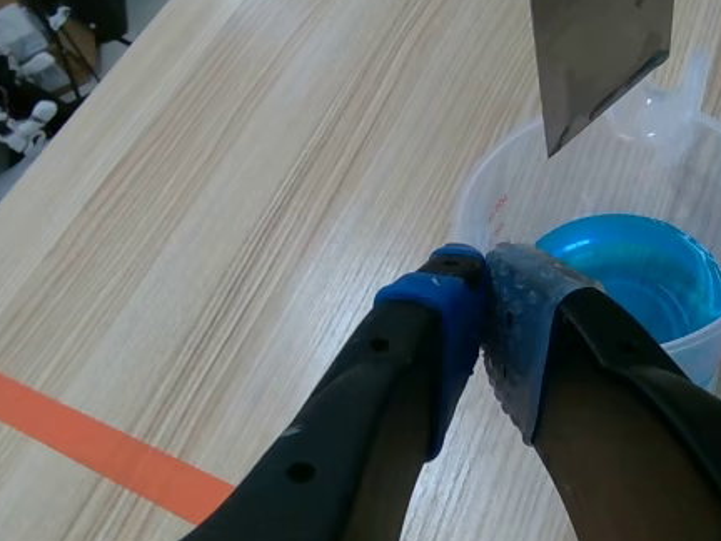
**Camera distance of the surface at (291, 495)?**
approximately 6.6 centimeters

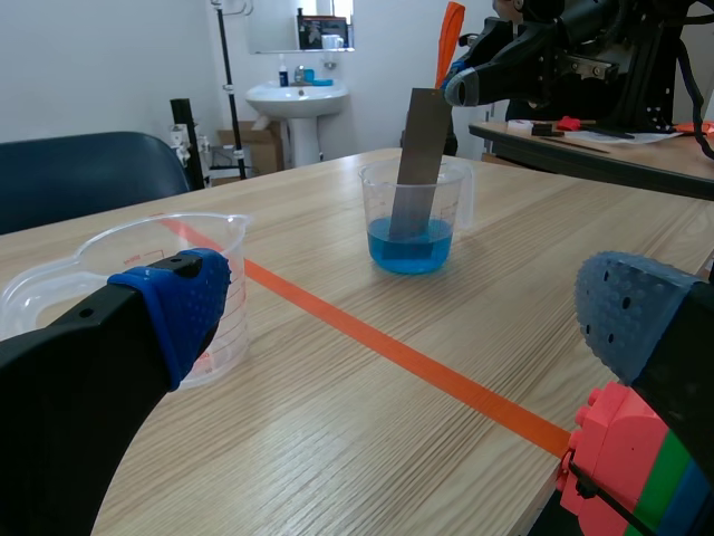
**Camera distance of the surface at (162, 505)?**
approximately 19.7 centimeters

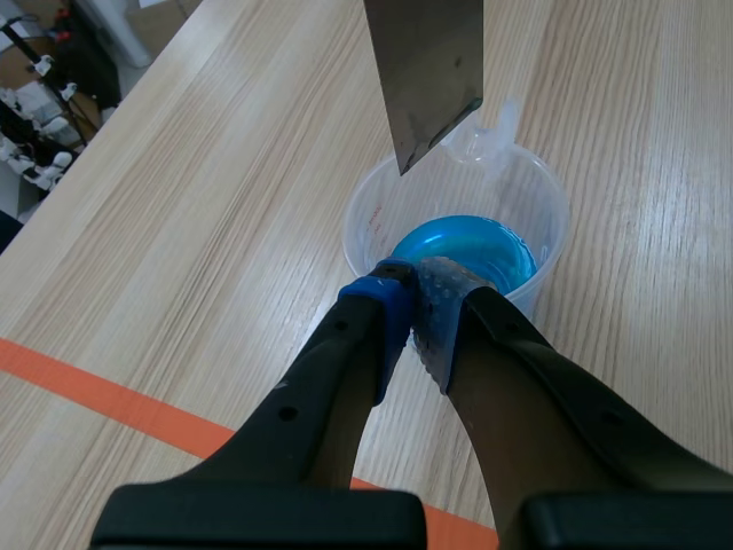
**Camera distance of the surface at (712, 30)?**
approximately 32.0 centimeters

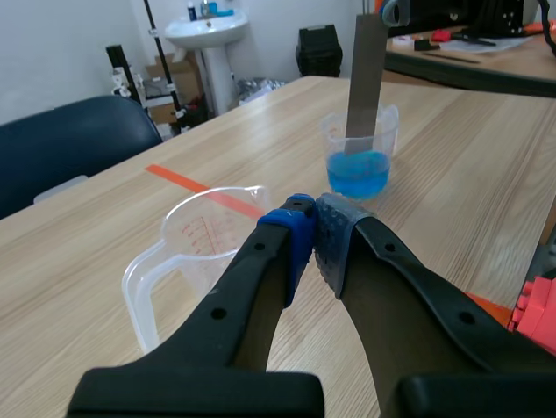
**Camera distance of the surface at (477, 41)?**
approximately 97.0 centimeters

